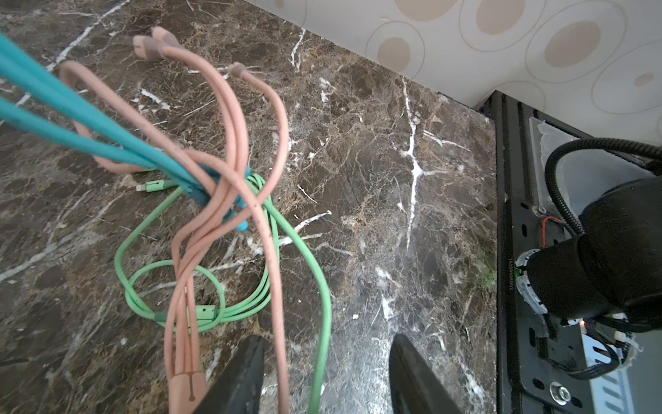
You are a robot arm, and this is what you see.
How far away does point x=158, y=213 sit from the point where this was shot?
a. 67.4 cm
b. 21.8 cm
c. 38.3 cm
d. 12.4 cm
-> b
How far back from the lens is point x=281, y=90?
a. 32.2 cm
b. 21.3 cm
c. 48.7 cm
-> a
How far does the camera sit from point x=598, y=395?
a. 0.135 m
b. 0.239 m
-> b
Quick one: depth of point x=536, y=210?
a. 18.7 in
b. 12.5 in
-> b
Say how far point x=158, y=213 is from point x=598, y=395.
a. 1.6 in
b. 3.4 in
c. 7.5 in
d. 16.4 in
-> d
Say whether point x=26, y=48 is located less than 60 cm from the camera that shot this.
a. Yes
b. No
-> a
